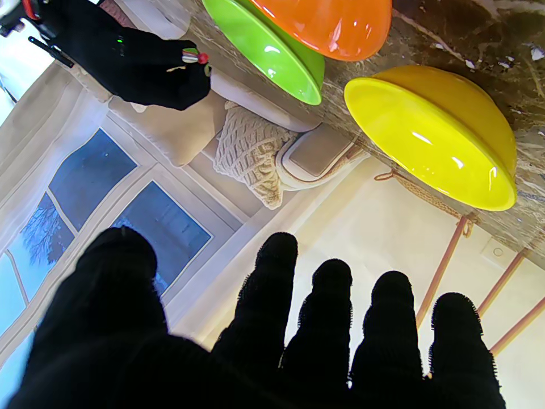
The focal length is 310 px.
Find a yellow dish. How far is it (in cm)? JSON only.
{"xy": [464, 154], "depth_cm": 25.3}
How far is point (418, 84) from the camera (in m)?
0.181
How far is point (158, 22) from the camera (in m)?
0.798
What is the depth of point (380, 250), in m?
0.527
